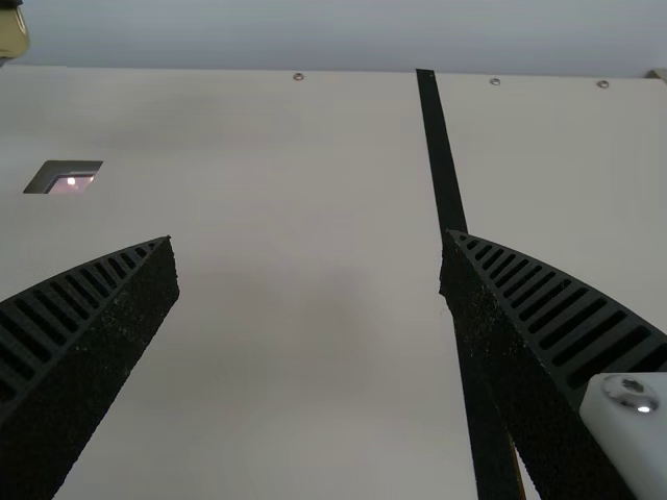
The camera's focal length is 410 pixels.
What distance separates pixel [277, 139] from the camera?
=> 45.8 centimeters
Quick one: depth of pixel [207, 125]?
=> 47.5 centimeters
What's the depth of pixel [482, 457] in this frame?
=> 25.6 centimeters
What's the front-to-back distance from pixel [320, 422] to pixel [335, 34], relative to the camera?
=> 29.0 centimeters
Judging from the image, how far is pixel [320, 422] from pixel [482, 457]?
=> 10.5 centimeters
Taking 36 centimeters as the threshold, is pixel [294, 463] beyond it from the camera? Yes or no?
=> no
